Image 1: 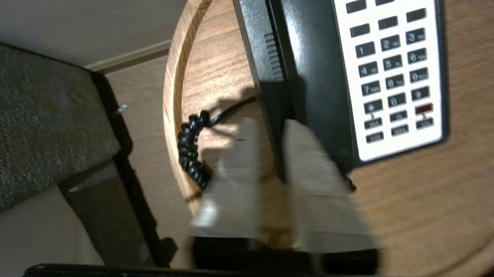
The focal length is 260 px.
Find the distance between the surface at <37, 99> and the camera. 481mm.
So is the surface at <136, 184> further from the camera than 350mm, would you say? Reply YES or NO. YES.
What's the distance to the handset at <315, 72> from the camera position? 198mm.
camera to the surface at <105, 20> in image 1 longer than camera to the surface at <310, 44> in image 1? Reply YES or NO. YES.
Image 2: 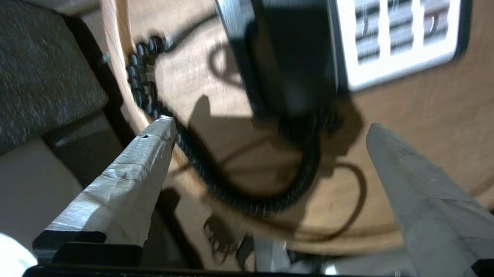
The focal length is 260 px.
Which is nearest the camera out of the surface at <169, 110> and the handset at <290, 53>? The handset at <290, 53>.
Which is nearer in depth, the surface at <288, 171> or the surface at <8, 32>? The surface at <288, 171>.
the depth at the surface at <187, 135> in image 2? 220mm.
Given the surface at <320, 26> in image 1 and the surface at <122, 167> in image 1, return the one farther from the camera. The surface at <122, 167> in image 1.
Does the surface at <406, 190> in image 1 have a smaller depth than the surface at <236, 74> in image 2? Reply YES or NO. NO.
